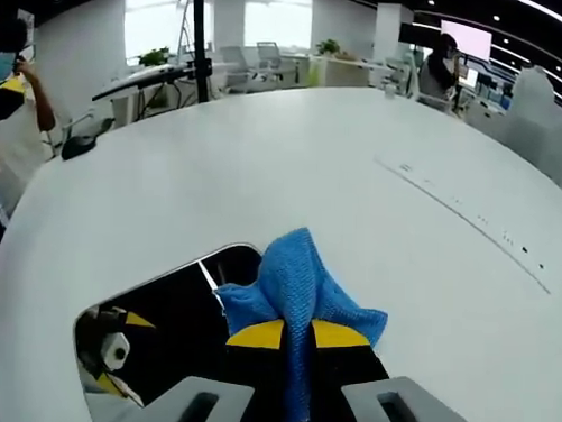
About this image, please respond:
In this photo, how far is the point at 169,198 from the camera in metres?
0.230

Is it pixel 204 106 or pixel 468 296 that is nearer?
pixel 468 296

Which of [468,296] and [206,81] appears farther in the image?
[206,81]

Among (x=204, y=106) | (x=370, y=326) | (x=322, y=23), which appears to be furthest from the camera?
(x=322, y=23)

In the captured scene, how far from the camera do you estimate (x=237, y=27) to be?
3418mm

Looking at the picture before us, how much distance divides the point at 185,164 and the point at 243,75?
2.584 metres

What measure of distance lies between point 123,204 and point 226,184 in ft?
0.397

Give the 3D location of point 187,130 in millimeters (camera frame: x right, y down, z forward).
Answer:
(-169, -146, 389)

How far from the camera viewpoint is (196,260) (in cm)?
16.2

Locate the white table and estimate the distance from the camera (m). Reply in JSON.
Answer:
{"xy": [384, 189], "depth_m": 0.248}

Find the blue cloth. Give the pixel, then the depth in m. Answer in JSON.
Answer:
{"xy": [301, 284], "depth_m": 0.117}

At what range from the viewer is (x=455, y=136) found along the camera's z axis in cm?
45.1

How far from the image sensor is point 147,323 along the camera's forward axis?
121 mm

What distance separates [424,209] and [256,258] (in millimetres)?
185

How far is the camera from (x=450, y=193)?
24.8 cm

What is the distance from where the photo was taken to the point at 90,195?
23.7 centimetres

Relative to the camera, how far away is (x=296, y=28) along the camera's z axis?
12.740 feet

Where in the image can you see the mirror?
[183, 328]

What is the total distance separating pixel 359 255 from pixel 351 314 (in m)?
0.073

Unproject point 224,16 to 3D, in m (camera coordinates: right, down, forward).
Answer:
(-1.058, -3.620, 3.191)
